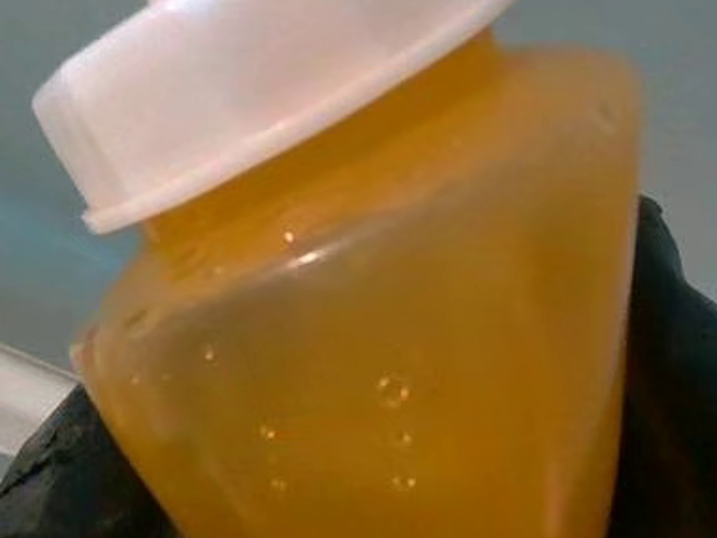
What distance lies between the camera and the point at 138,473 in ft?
0.198

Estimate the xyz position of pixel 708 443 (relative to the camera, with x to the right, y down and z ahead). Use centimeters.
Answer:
(2.7, 1.3, 5.9)

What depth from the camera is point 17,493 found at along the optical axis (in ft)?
0.199

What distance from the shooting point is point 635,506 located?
0.213ft

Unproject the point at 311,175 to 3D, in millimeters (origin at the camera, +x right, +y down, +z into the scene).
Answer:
(-4, -7, 56)

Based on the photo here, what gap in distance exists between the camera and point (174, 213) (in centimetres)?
6.1

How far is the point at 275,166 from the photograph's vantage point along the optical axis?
0.185 feet

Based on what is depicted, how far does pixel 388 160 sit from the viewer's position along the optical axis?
55 mm

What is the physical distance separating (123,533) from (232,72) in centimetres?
3.6

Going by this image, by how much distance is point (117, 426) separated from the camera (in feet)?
0.199

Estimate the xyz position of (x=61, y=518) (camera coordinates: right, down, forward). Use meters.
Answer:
(-0.023, 0.019, 0.057)

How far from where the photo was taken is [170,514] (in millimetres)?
62

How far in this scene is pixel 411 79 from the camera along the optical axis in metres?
0.056
